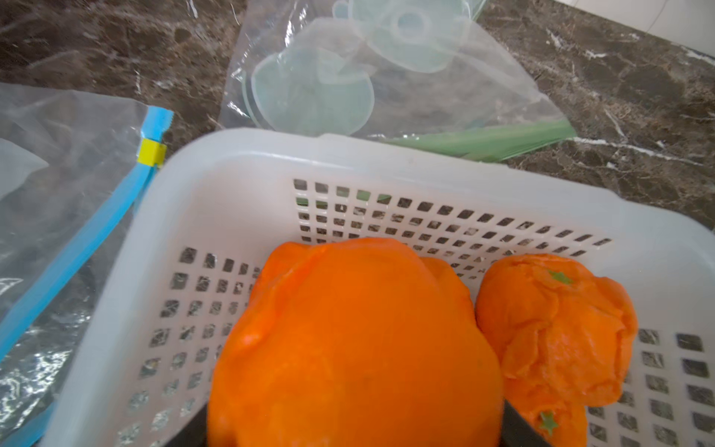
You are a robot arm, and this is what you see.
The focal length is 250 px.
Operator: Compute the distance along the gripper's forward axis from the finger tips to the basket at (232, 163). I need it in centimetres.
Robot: 4.8cm.
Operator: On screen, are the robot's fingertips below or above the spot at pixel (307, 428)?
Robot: Above.
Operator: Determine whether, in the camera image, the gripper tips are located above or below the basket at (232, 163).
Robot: Below.
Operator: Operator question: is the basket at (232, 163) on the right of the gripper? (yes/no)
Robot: No.
